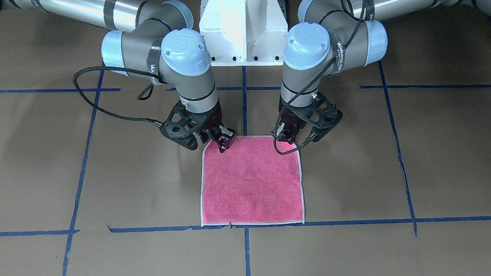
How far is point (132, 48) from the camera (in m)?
0.619
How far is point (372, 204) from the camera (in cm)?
87.3
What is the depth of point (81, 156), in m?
0.886
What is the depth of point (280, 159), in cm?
90.6
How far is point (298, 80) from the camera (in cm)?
65.2
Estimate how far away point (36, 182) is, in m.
0.849
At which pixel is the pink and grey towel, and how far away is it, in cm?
(245, 180), 88.4 cm
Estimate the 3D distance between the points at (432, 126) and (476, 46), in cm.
35.8
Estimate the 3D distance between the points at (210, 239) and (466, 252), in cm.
59.2
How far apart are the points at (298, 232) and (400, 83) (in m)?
0.536
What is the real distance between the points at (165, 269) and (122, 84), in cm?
52.4
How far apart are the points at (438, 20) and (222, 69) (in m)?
0.703
